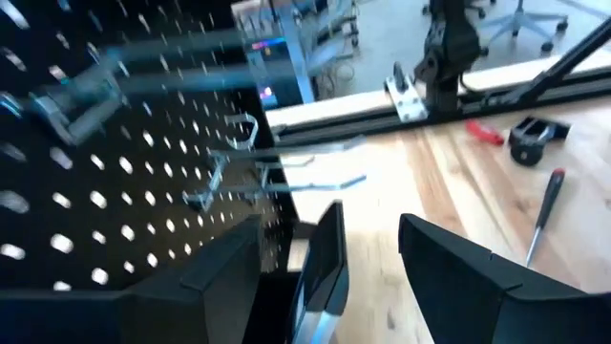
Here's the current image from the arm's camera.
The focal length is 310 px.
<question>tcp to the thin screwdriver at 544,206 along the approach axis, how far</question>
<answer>266 millimeters.</answer>
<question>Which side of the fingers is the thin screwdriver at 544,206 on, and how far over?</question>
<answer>Right: 299 millimeters.</answer>
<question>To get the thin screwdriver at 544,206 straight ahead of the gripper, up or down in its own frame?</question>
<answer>Down.</answer>
